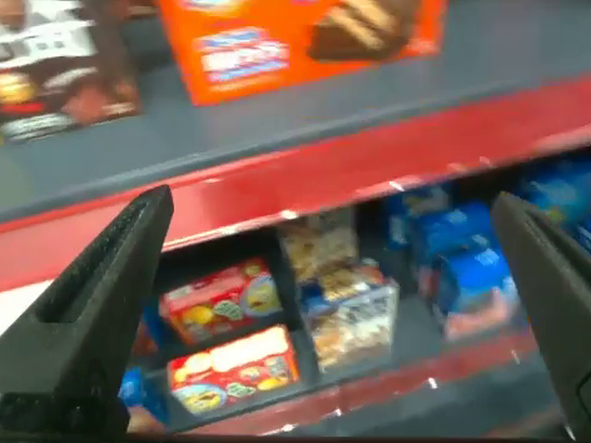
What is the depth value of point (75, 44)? 24.6 cm.
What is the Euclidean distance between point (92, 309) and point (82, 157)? 21.7 cm.
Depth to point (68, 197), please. 24.2 cm.
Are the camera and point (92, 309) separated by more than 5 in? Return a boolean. False
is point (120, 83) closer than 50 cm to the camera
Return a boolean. True
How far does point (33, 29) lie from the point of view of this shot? 23.4 cm.
